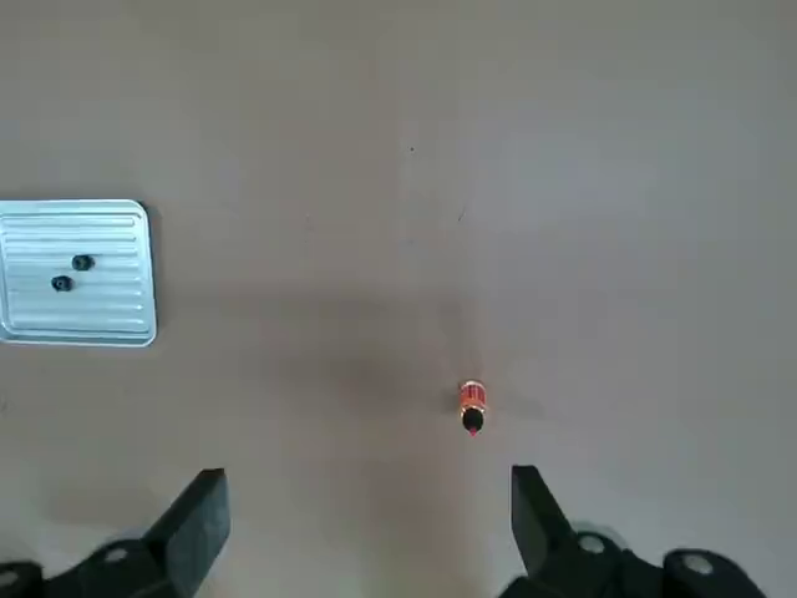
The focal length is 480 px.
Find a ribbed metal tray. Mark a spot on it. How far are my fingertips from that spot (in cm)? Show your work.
Where the fingertips would meet: pixel (373, 470), depth ≈ 15.6 cm
Ribbed metal tray: pixel (106, 310), depth ≈ 66.6 cm
Forward = object depth - fingertip depth = 66.6 - 15.6 = 51.0 cm
Right of the fingertips ≈ -39.9 cm
Down from the fingertips ≈ -4.1 cm
Straight-line distance = sqrt(forward^2 + right^2 + down^2) = sqrt(51.0^2 + (-39.9)^2 + (-4.1)^2) = 64.9 cm
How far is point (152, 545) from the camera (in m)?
0.106
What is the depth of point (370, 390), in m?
0.637
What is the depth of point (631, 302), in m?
0.573
